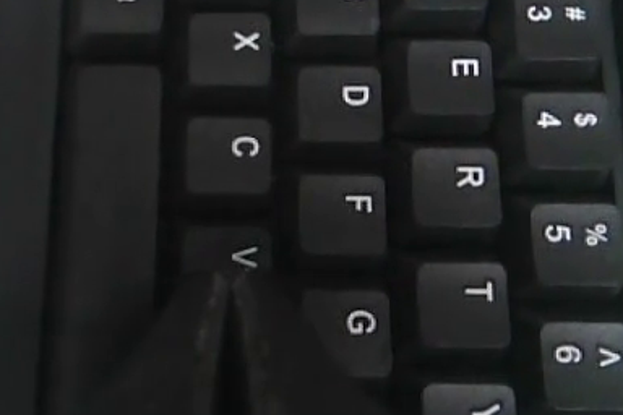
What's the distance from the claw tips to the keyboard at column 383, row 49? Give it in cm. Tell me briefly. -> Around 6.0cm, I'd say.
